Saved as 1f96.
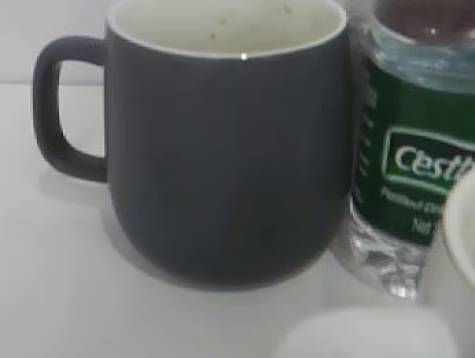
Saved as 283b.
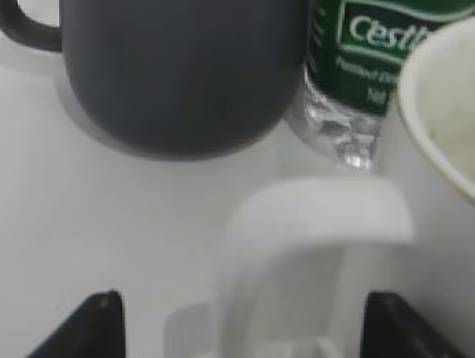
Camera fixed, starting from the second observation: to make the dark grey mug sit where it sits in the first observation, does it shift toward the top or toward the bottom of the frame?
toward the bottom
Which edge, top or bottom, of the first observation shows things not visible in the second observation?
top
